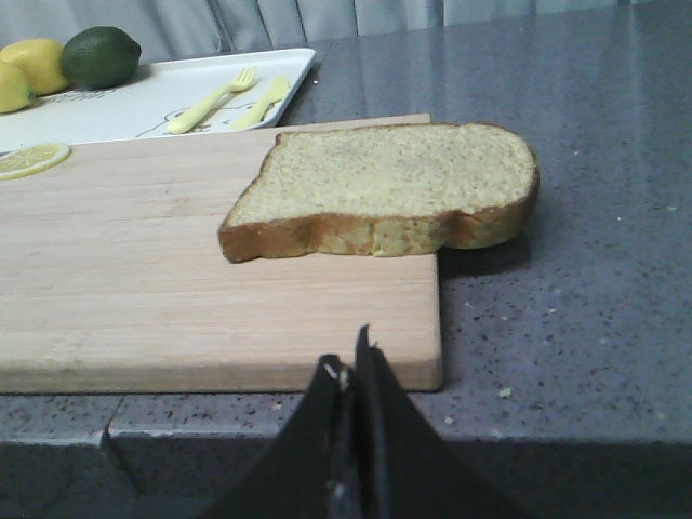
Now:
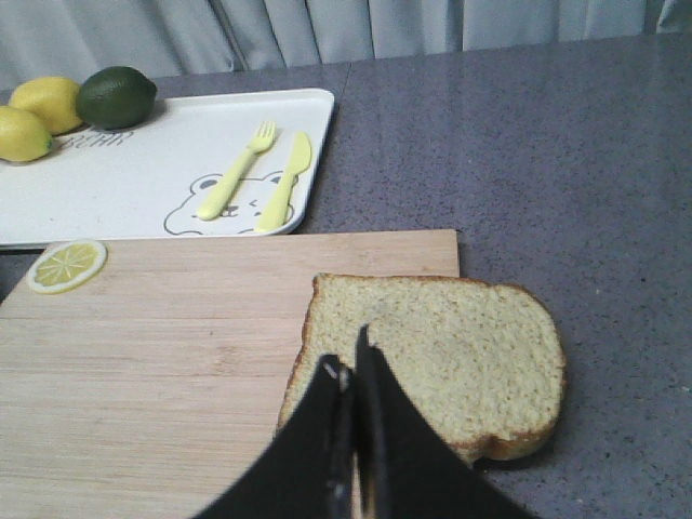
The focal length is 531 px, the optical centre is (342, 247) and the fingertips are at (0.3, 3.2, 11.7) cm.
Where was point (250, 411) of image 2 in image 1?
[199, 236]
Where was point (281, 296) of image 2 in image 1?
[245, 165]
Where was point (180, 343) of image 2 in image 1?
[132, 199]
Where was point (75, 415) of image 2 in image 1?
[12, 251]
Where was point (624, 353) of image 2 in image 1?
[604, 190]
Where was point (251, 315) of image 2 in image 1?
[211, 178]
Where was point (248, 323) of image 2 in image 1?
[206, 183]
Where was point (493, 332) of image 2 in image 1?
[460, 151]
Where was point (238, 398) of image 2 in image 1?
[187, 229]
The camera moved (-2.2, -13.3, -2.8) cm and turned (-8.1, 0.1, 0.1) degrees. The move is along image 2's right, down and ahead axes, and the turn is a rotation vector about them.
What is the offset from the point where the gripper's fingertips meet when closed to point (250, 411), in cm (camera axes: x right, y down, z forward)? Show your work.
Same point in image 1: (199, 236)
Lens distortion: small
With the camera's turn undone = (199, 236) rotated by (8.1, -0.1, -0.1) degrees = (196, 160)
Shift in y = 160 - 411 = -251 px
Pixels from centre = 160 - 247 = -87 px
Depth = (focal length * move down - pixels from centre * move ahead) / shift = (531 * (-13.3) - (-87) * (-2.8)) / (-251) = (-7062.3 - 243.6) / (-251) = -7305.9 / (-251) = 29.1 cm
Right of the camera = (x - centre x) * depth / focal length = (250 - 342) * 29.1 / 531 = -5.0 cm
Down from the camera = (y - centre y) * depth / focal length = (411 - 247) * 29.1 / 531 = 9.0 cm
Offset = (right, down, depth) - fingertips = (-5.0, 9.0, 29.1) - (0.3, 3.2, 11.7) = (-5.3, 5.8, 17.4) cm
Is that point where the fingertips would close? no
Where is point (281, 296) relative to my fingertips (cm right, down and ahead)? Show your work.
Same point in image 1: (245, 165)
Lens distortion: small
With the camera's turn undone = (245, 165) rotated by (8.1, -0.1, -0.1) degrees = (241, 86)
Shift in y = 86 - 296 = -210 px
Pixels from centre = 86 - 247 = -161 px
Depth = (focal length * move down - pixels from centre * move ahead) / shift = (531 * (-13.3) - (-161) * (-2.8)) / (-210) = (-7062.3 - 450.8) / (-210) = -7513.1 / (-210) = 35.8 cm
Right of the camera = (x - centre x) * depth / focal length = (281 - 342) * 35.8 / 531 = -4.1 cm
Down from the camera = (y - centre y) * depth / focal length = (296 - 247) * 35.8 / 531 = 3.3 cm
Offset = (right, down, depth) - fingertips = (-4.1, 3.3, 35.8) - (0.3, 3.2, 11.7) = (-4.4, 0.1, 24.1) cm
Is that point where the fingertips would close? no
